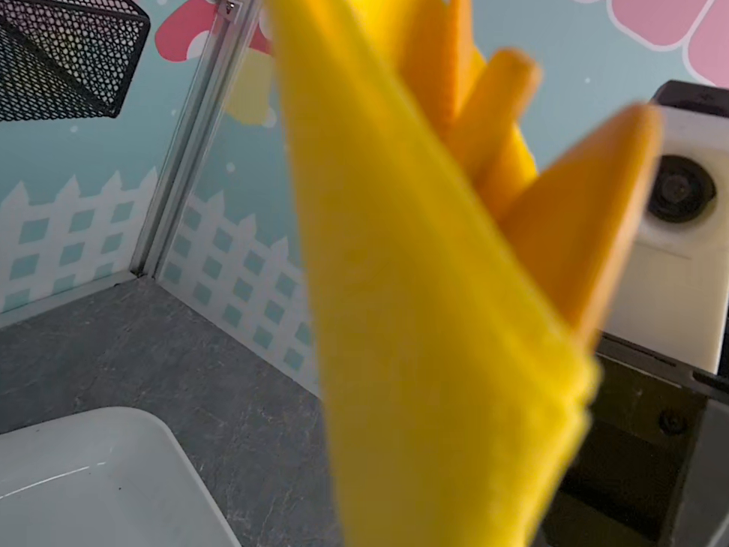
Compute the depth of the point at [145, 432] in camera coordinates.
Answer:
584 mm
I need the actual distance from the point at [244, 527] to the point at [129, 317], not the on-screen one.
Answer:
324 mm
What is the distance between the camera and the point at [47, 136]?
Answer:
634 mm
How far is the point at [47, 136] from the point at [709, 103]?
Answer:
678 mm
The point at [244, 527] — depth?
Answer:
598 mm
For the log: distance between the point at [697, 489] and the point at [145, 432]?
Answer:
567 mm
